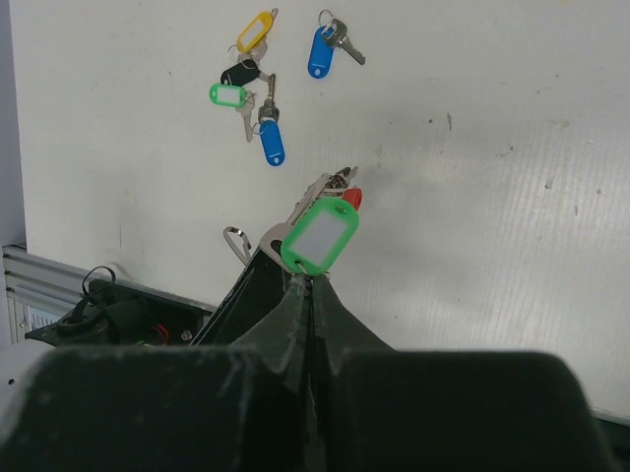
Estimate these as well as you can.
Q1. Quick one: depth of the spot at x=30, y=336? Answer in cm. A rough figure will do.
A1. 38 cm

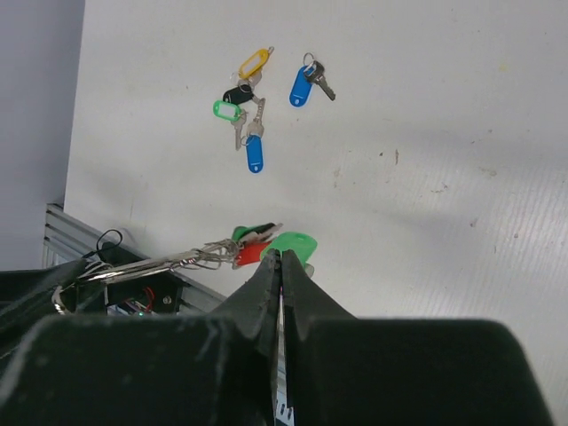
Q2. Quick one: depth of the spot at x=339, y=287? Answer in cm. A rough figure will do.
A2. 40 cm

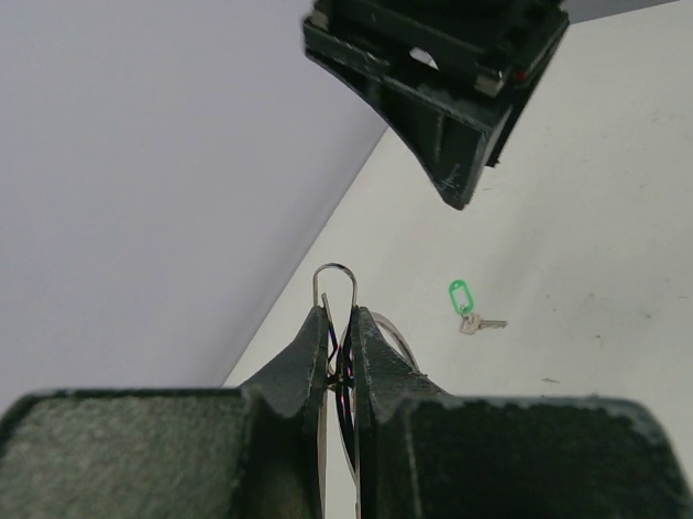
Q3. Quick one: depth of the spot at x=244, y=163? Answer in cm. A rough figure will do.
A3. 70 cm

